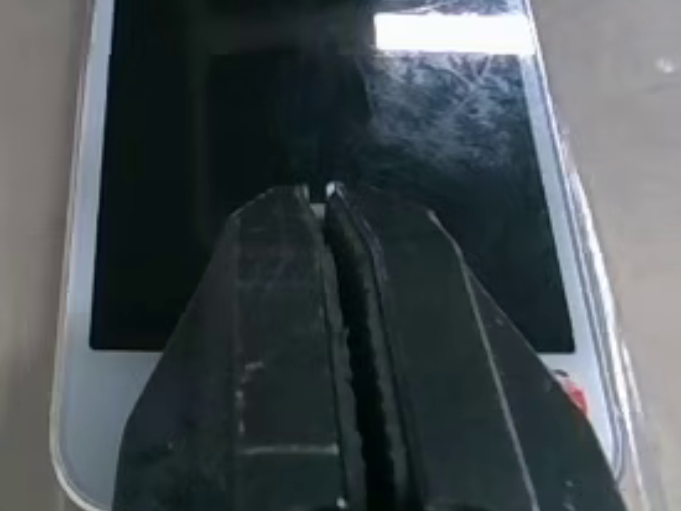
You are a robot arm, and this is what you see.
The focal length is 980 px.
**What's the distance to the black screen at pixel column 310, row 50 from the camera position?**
The depth is 12.0 centimetres.

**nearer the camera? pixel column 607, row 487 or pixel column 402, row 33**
Pixel column 607, row 487 is closer.

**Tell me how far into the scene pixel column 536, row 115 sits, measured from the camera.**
It's roughly 11.9 centimetres from the lens.

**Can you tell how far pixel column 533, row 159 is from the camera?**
Depth: 11.6 centimetres.

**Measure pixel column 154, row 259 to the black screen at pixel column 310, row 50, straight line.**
I'd say 3.4 centimetres.

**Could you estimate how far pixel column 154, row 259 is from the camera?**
It's roughly 10.5 centimetres from the lens.

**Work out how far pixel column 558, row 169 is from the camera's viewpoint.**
It's roughly 11.6 centimetres from the lens.

